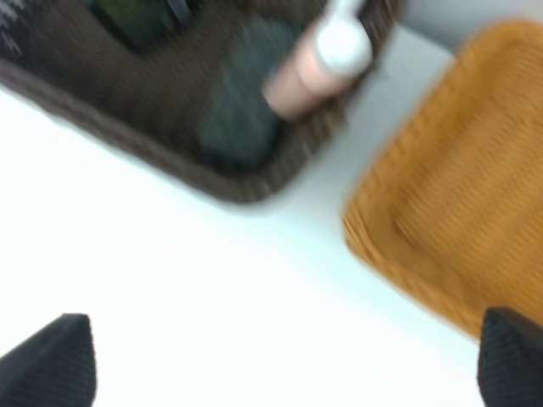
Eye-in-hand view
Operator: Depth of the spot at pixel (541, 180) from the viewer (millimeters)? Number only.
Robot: 381
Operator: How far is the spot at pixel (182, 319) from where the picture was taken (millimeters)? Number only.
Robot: 380
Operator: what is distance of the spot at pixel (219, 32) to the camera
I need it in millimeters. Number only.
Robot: 406
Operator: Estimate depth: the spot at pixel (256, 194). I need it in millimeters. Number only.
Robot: 285
